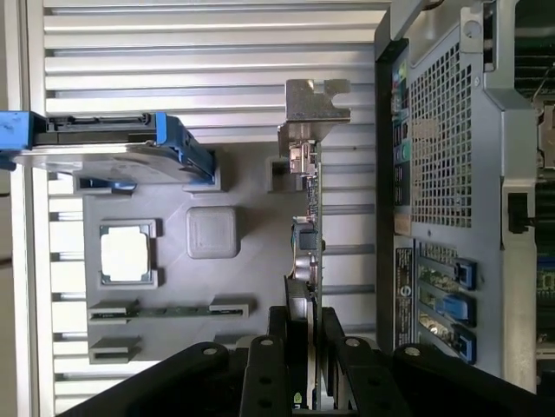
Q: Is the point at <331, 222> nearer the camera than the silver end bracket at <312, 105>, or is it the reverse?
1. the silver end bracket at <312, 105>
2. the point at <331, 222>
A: 1. the silver end bracket at <312, 105>
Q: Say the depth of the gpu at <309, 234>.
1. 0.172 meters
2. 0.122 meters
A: 1. 0.172 meters
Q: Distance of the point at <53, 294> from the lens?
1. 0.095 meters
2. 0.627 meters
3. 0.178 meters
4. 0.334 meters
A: 4. 0.334 meters
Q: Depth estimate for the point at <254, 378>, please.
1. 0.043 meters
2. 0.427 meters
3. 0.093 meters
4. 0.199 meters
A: 3. 0.093 meters
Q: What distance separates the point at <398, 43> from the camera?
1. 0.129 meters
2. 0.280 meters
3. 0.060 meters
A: 2. 0.280 meters
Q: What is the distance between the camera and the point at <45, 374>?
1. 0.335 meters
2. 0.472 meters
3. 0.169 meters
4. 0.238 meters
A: 1. 0.335 meters
